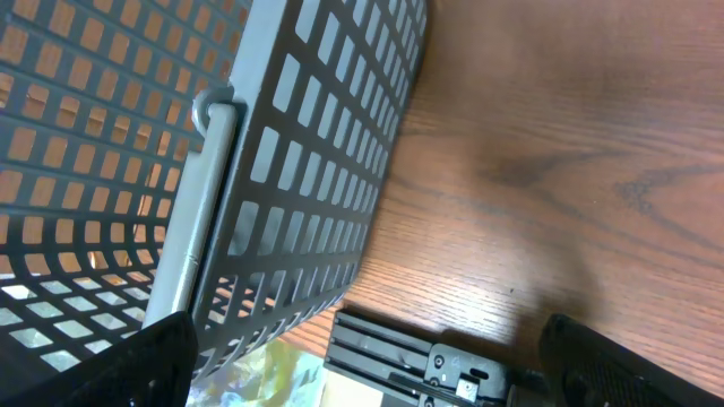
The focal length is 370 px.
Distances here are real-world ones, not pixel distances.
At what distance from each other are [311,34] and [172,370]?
0.141 m

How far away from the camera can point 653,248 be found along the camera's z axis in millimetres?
304

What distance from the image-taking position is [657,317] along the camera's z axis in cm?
29.6

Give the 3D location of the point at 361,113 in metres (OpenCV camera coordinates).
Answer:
(-0.002, -0.064, 0.259)

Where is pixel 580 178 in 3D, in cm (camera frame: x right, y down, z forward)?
(19.6, -2.4, 33.0)

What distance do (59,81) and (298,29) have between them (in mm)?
210

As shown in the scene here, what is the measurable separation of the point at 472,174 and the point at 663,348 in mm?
211

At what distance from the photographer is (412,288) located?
0.373m

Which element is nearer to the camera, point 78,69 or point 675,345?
point 78,69

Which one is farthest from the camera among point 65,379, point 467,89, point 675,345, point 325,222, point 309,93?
point 467,89

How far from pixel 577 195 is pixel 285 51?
0.294 m

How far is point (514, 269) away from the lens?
0.341 meters

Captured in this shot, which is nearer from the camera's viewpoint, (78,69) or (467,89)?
(78,69)

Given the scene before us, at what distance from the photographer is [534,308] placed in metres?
0.330

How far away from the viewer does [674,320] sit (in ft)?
0.958

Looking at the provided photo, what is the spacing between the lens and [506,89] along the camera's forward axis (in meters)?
0.365

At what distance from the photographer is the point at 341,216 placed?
28.1cm
